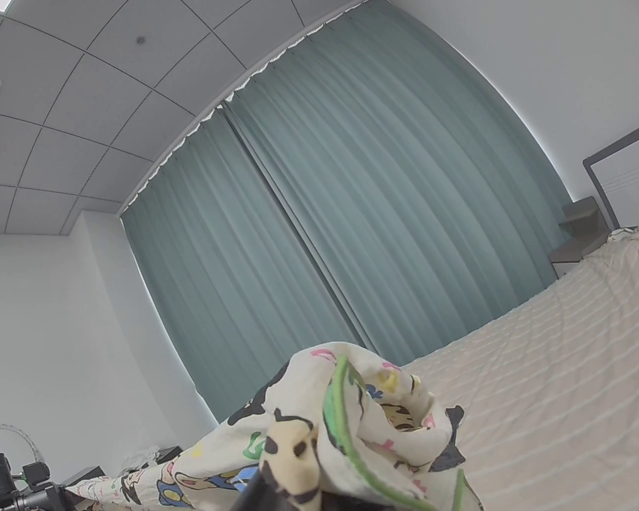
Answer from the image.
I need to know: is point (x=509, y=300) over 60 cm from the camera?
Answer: Yes
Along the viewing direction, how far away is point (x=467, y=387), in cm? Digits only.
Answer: 78.0
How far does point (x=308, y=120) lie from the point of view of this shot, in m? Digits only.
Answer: 1.824
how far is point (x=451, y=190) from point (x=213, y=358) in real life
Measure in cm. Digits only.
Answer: 221.0
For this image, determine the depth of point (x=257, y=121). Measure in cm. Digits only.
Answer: 194.1
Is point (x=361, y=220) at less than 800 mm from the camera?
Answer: No
